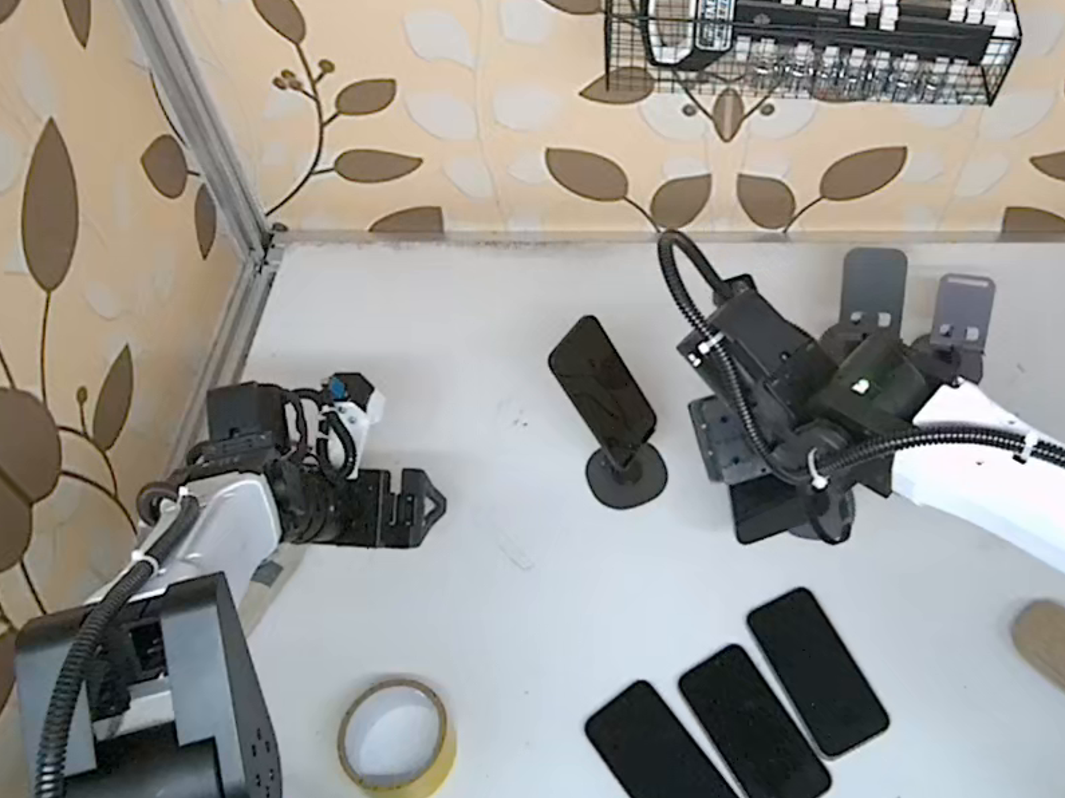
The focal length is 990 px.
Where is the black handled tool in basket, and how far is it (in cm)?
(697, 10), 85.6 cm
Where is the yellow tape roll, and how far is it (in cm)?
(401, 795), 83.0 cm
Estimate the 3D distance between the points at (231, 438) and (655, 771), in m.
0.44
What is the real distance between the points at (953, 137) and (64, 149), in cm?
91.9
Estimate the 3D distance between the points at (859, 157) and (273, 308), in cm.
71.7
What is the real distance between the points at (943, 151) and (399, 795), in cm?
88.6
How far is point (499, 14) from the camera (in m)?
1.03
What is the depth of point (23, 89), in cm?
82.8
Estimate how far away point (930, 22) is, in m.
0.84
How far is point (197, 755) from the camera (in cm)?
45.6
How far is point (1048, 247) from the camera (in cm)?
122.4
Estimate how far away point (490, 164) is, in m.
1.18
